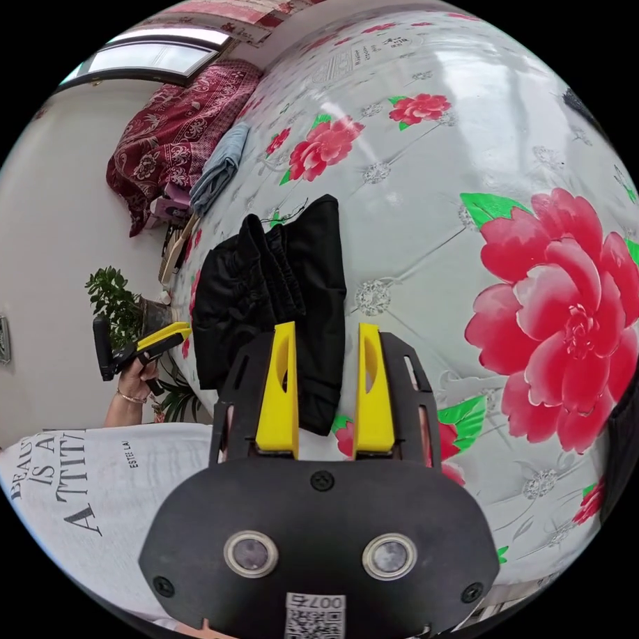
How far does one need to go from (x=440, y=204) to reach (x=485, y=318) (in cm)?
10.3

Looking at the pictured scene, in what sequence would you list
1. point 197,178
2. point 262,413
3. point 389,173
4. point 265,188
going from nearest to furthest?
point 262,413 → point 389,173 → point 265,188 → point 197,178

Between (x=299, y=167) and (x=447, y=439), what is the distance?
0.402 meters

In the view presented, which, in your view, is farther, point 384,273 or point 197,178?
point 197,178

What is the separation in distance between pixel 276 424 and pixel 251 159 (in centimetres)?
60.1

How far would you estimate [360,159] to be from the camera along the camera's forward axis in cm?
19.4

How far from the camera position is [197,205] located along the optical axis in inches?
22.19

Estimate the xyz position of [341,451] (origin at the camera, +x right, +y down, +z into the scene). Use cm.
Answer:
(2.5, 14.5, 18.6)

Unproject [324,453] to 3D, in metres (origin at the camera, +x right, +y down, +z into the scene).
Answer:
(0.006, 0.159, 0.201)

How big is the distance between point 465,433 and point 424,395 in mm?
99

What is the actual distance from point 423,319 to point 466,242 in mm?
73

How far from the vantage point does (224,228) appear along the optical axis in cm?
44.9

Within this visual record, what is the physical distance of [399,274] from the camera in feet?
0.529

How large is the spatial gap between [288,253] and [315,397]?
17.2 centimetres

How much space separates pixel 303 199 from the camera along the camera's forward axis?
10.05 inches

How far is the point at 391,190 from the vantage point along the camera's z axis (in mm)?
169

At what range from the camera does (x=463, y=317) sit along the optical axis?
0.125 m

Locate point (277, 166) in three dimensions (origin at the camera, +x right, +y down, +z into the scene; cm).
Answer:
(-8.0, -30.3, 31.6)

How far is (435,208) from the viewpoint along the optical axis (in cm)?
14.0

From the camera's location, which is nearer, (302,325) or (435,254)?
(435,254)

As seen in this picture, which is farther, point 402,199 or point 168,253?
point 168,253

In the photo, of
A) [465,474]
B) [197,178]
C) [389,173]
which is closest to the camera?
[465,474]

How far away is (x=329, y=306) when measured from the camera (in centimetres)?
19.2
